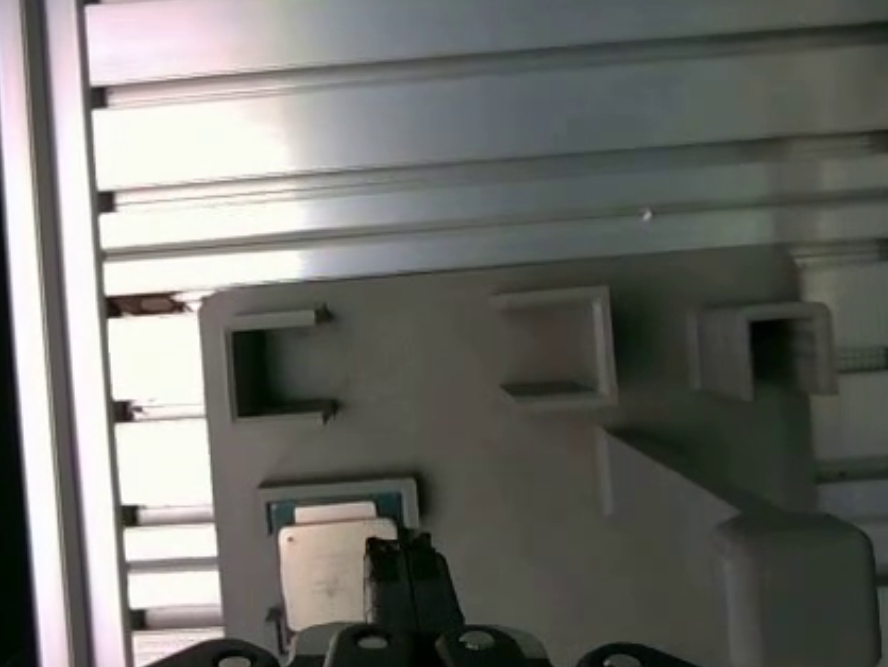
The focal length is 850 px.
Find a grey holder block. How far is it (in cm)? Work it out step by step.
Pixel: (780, 343)
Endpoints: (692, 357), (834, 346)
Size in the image = sqrt((834 - 692)**2 + (357 - 346)**2) = 142 px
Real size ~ 4.7 cm
Distance from the camera = focal length * real size / size in the image = 850 * 4.7 / 142 = 28.1 cm
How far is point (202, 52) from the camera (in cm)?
31.6
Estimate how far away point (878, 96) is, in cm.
30.2
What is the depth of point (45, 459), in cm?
31.9
